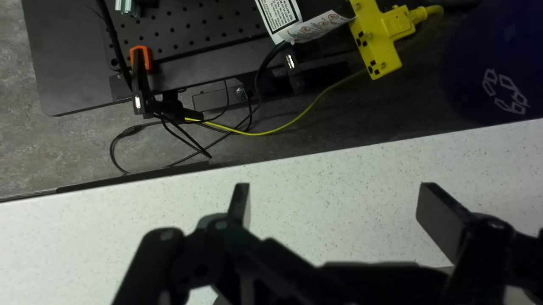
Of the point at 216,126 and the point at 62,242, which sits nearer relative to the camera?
the point at 62,242

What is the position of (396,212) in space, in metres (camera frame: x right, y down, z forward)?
(0.146, 0.070, 0.368)

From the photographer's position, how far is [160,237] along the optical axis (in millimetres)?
105

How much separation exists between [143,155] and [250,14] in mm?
1186

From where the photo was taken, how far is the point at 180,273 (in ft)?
0.345

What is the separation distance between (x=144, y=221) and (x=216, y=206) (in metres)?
0.103

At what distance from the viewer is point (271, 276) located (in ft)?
0.274

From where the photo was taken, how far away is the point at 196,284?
0.116 m

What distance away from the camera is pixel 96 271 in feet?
1.412

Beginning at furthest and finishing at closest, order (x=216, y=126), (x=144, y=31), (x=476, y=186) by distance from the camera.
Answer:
(x=216, y=126), (x=144, y=31), (x=476, y=186)

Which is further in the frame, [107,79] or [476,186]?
[107,79]

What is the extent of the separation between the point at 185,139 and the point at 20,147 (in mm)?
893

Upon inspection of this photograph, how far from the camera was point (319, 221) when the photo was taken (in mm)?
382

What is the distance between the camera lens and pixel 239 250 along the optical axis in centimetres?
9.5

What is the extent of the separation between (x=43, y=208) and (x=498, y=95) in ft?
3.609

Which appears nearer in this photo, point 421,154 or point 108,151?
point 421,154

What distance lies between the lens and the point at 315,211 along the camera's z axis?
0.383 metres

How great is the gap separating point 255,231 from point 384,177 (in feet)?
0.566

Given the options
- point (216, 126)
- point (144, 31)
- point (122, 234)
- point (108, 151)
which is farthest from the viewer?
point (108, 151)

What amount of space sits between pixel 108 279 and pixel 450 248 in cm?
44.3

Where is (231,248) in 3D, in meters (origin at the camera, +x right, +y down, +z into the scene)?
(-0.013, 0.031, 0.100)

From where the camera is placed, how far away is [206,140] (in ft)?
4.612

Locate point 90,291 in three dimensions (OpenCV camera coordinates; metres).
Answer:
(-0.253, 0.193, 0.432)
